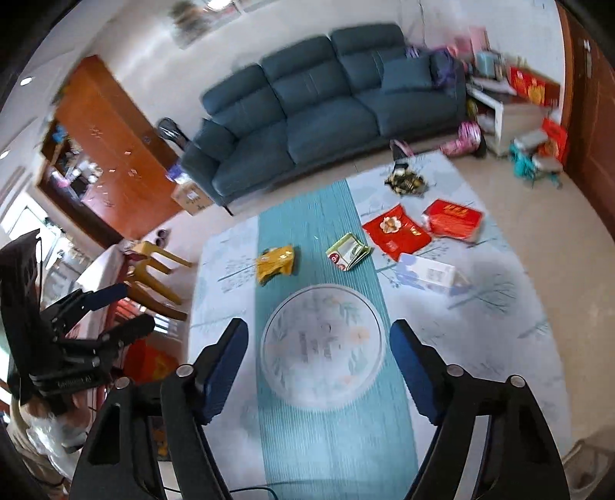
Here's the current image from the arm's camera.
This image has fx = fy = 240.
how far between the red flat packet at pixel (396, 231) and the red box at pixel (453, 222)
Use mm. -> 113 millimeters
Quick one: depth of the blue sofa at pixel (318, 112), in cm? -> 146.1 centimeters
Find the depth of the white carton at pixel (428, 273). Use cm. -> 32.0 centimeters
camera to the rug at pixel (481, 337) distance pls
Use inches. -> 10.6 inches
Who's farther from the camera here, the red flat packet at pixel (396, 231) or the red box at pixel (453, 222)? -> The red flat packet
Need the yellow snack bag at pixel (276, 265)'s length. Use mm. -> 87 millimeters
